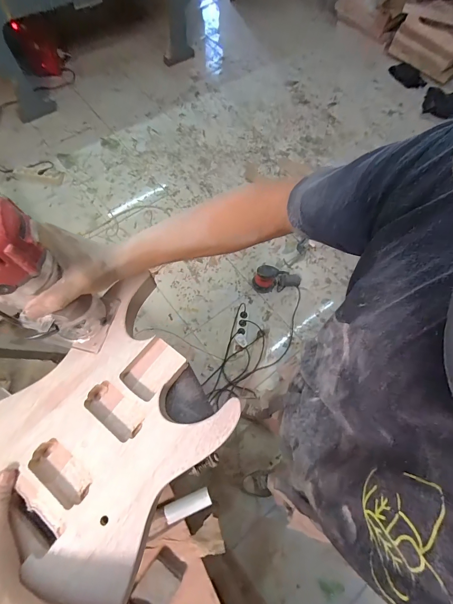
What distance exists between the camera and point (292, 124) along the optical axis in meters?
2.088

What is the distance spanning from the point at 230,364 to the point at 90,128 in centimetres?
172.3

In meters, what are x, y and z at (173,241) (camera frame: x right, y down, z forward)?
(-0.066, -0.076, 0.375)

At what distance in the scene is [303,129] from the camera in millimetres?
2085

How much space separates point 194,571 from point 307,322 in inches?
44.45

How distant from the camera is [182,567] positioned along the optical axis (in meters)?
0.571

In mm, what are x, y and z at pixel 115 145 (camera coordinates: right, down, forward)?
(-696, -977, 1862)

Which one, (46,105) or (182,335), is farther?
(46,105)

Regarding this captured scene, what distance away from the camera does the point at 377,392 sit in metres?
0.248

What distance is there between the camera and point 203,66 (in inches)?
85.07

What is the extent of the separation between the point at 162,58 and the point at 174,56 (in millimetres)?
94

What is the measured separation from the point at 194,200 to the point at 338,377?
1619mm

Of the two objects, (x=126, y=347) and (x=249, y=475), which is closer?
(x=126, y=347)

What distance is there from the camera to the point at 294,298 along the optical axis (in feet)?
5.108

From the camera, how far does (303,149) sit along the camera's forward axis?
2001 mm

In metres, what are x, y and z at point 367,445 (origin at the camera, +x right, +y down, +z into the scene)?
(0.128, 0.130, 0.270)

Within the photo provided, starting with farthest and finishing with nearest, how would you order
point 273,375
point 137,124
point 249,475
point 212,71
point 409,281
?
point 212,71 > point 137,124 > point 273,375 > point 249,475 > point 409,281

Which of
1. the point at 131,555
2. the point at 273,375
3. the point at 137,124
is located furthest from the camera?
the point at 137,124

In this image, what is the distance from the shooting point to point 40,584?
305 millimetres

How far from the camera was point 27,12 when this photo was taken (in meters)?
1.575

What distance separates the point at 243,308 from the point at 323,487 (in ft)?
3.909

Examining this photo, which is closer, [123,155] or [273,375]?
[273,375]

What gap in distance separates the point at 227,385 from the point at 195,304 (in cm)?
45.3
